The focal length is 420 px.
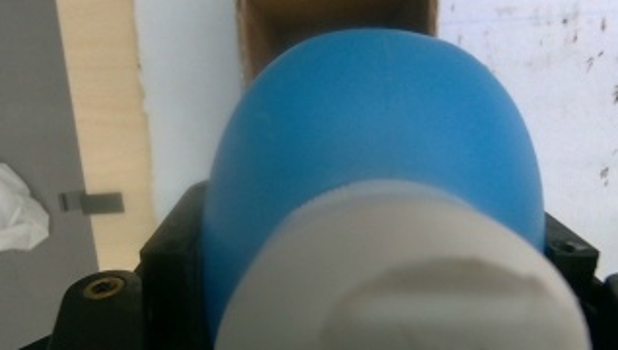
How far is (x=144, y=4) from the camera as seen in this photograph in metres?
0.386

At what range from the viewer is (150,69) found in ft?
1.291

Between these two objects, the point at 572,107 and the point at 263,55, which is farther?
the point at 572,107

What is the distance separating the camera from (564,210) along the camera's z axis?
15.10 inches

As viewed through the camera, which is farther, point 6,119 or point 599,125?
point 6,119

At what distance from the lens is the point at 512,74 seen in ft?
1.211

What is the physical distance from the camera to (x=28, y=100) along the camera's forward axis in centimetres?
108.6

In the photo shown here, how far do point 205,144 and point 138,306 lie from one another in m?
0.332

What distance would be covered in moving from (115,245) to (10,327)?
3.481ft

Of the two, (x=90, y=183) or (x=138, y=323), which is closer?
(x=138, y=323)

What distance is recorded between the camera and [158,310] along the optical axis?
0.295 feet

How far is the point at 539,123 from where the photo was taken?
374mm

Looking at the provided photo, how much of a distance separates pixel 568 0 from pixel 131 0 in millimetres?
384

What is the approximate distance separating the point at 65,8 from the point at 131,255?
9.84 inches

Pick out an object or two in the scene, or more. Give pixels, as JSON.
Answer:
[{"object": "bottle", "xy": [372, 142]}, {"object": "white cap", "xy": [401, 310]}]

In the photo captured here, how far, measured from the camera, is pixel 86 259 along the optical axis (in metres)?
1.134

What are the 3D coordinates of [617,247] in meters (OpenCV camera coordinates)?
(0.284, 0.067, 0.385)

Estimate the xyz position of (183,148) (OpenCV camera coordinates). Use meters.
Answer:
(-0.120, -0.025, 0.402)
